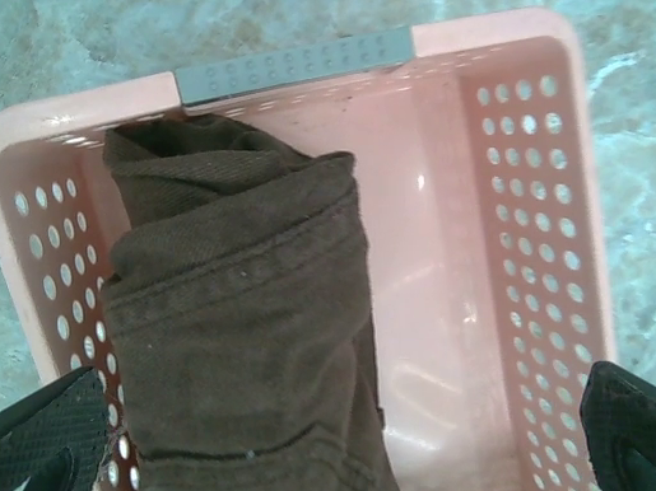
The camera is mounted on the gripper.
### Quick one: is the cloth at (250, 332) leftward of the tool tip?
yes

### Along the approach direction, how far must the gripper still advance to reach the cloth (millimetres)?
41 mm

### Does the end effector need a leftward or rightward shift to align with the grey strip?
left

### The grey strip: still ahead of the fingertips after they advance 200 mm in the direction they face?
no

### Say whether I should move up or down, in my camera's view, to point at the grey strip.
up

